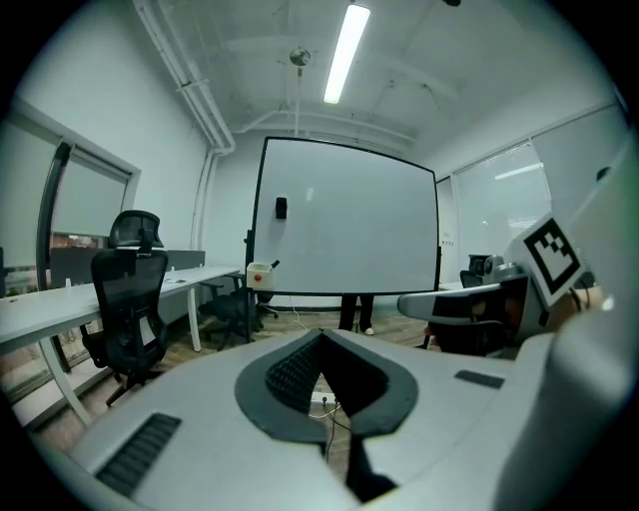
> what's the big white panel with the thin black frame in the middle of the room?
a whiteboard
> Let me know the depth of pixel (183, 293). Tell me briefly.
The camera is 164 centimetres from pixel (183, 293).
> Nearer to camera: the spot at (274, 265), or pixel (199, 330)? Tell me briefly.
The spot at (274, 265), by the look of it.
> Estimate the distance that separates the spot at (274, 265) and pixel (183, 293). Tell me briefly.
Looks like 201 centimetres.
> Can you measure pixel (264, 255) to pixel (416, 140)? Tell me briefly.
About 353 centimetres.
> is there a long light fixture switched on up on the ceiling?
Yes, a long bright light is on overhead.
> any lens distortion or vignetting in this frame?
Yes, it's a wide fisheye view with strong curving and black corners.
